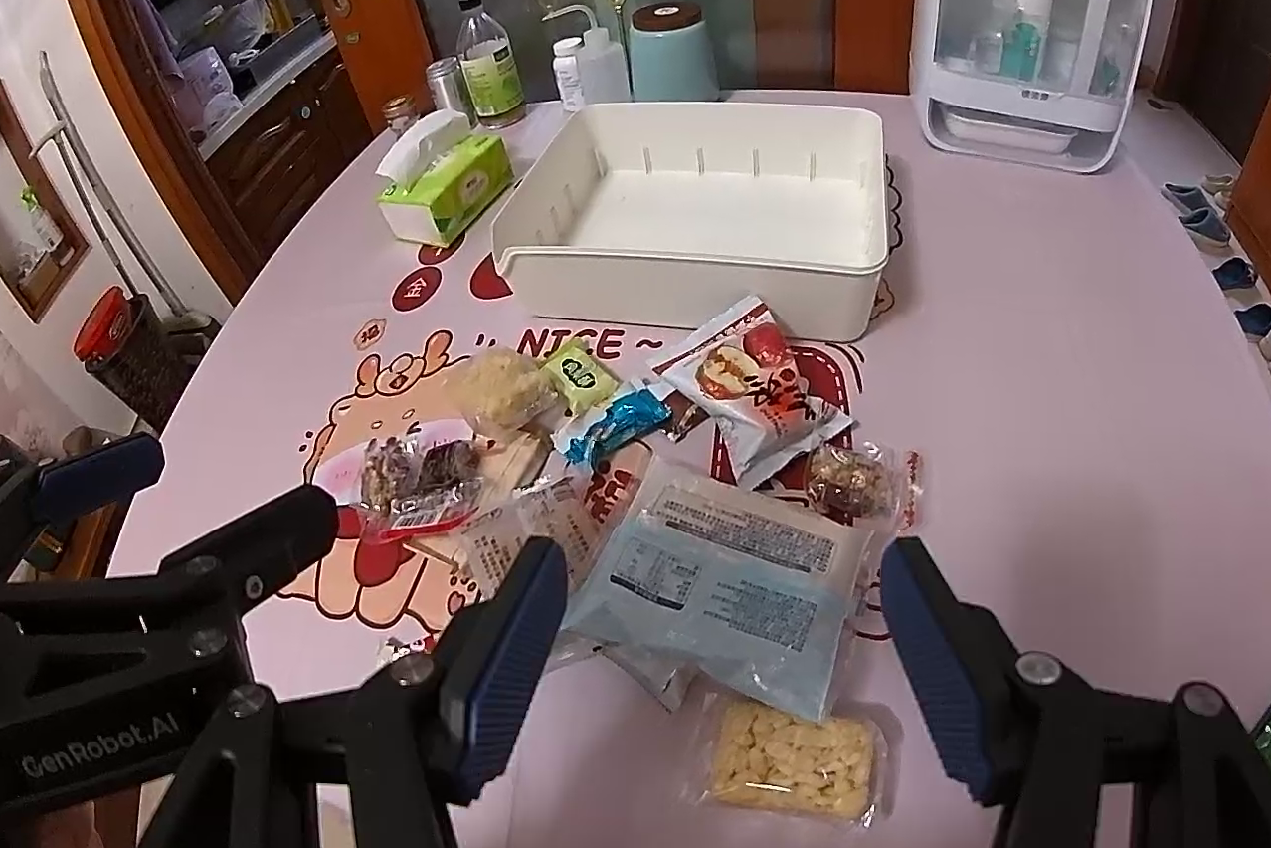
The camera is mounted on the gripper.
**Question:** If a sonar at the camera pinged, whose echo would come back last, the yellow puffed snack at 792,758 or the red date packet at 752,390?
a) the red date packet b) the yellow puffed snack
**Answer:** a

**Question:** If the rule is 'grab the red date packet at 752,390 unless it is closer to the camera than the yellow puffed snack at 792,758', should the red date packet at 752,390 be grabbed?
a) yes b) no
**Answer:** a

